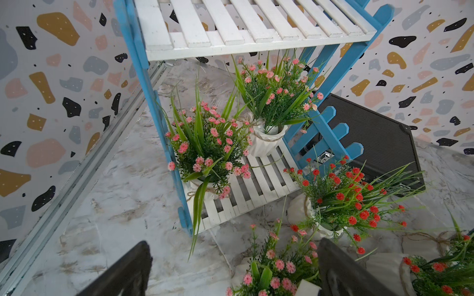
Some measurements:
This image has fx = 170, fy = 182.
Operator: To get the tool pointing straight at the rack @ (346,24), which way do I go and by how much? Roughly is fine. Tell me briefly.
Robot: Just 132 mm right and 127 mm up.
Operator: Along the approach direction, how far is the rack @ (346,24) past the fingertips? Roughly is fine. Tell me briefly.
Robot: Roughly 175 mm.
